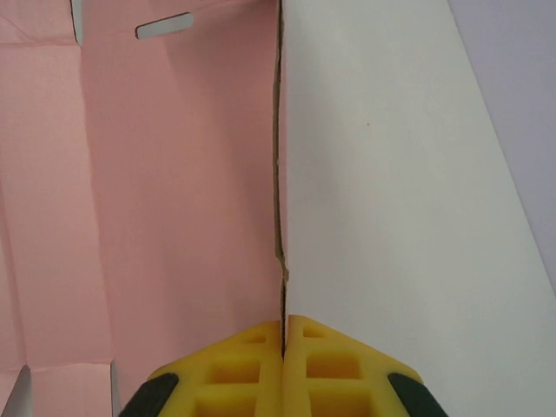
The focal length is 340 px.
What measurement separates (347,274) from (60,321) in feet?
0.654

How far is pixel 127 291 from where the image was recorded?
198 mm

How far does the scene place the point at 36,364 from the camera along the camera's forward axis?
17.6cm

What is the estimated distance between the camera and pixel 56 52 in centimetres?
20.6

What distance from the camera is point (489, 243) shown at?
38.1cm

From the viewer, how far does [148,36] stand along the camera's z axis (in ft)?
0.753

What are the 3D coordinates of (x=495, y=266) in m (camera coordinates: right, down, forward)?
(0.243, 0.066, 0.378)

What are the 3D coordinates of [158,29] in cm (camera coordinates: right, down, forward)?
(-8.4, -12.3, 23.3)

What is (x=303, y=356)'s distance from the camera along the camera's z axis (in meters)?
0.071

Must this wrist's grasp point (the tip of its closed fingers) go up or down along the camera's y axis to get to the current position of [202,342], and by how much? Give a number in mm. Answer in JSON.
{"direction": "down", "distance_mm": 48}

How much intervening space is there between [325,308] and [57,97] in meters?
0.229

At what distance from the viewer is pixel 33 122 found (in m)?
0.194

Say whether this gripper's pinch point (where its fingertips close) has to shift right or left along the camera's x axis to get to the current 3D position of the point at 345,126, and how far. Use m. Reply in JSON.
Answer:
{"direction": "right", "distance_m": 0.058}

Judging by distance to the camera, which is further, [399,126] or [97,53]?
[399,126]

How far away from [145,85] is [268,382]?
21.5cm

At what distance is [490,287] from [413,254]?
0.121 m

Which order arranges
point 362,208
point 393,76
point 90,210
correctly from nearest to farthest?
1. point 90,210
2. point 362,208
3. point 393,76

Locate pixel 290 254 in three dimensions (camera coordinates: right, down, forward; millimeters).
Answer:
(8, 35, 255)

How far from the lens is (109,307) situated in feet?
0.634

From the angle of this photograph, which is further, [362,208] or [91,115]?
[362,208]

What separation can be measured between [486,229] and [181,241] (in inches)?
13.45

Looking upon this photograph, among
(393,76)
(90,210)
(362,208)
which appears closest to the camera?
(90,210)

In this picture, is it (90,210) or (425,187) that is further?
(425,187)

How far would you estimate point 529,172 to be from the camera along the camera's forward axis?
0.407 metres

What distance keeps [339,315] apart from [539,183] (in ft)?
1.046

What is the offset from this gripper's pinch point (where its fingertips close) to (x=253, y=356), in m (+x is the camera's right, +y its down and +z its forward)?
(-0.007, -0.004, -0.022)

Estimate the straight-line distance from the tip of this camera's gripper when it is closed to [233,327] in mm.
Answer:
136
